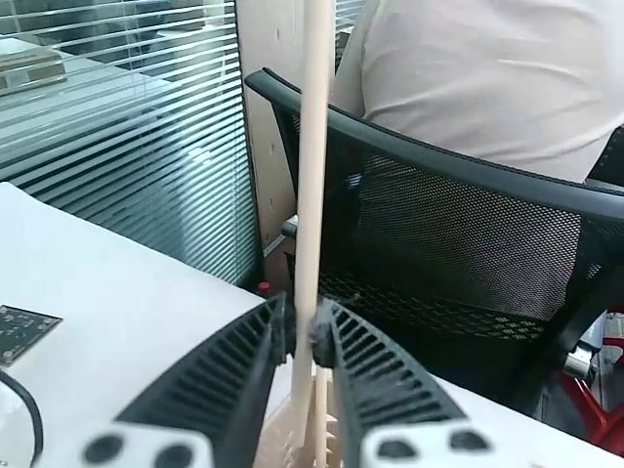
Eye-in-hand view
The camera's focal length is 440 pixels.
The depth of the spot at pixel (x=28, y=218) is 0.560 m.
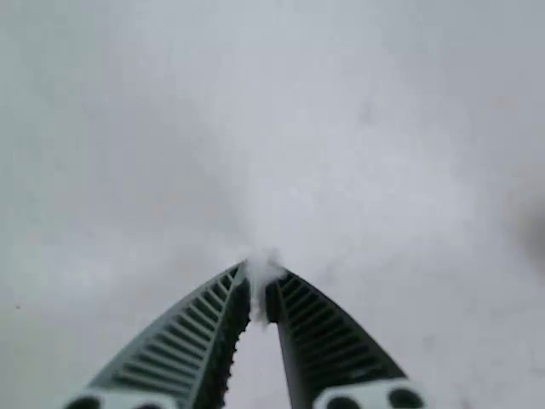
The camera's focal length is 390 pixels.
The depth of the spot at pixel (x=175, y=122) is 0.126 m.
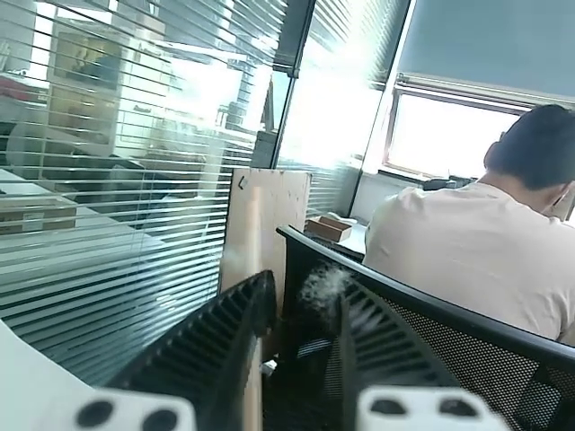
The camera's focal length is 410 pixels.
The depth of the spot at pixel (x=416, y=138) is 1.734 m.
